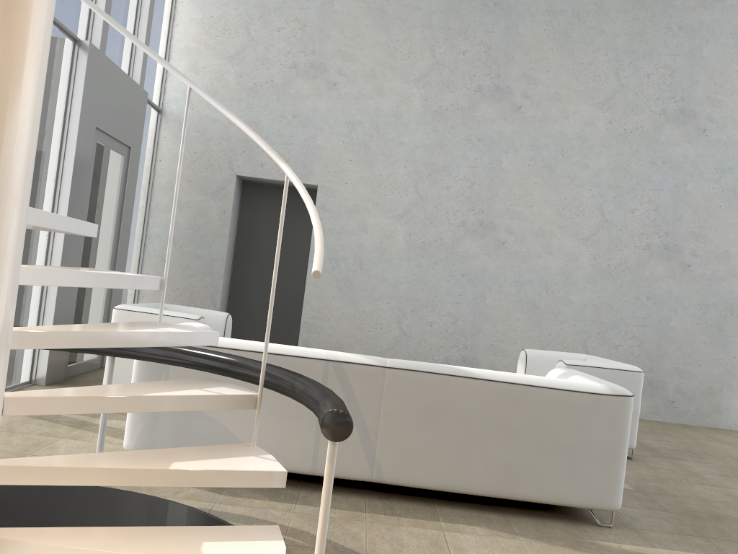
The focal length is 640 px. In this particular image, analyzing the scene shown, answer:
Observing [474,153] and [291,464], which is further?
[474,153]

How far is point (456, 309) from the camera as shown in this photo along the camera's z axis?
6985mm

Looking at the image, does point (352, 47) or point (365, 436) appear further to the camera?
point (352, 47)

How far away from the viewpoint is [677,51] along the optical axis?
704 centimetres

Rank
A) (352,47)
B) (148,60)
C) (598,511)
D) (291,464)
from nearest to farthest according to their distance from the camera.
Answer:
(291,464)
(598,511)
(148,60)
(352,47)

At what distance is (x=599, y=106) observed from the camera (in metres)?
7.02

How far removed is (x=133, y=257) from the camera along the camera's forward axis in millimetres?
6790

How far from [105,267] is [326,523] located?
4655 mm

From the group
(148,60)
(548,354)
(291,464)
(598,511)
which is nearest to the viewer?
(291,464)

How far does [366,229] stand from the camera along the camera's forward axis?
699 centimetres

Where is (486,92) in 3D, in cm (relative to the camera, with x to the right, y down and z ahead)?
(129, -202, 701)

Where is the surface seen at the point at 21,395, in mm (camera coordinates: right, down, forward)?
(-1089, 371, 2002)

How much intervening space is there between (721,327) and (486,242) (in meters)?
2.73

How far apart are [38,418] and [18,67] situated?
2.82 metres

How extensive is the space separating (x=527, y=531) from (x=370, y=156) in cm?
474

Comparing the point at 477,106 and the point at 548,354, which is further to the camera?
the point at 477,106

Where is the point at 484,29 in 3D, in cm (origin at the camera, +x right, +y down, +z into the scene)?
(127, -271, 702)

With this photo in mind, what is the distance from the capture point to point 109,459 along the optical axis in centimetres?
212

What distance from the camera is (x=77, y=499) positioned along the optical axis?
2.95 m

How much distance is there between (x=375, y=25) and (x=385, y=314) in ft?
10.4

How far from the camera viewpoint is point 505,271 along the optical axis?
699cm

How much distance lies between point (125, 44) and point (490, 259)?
423cm

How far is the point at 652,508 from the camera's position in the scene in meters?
3.70
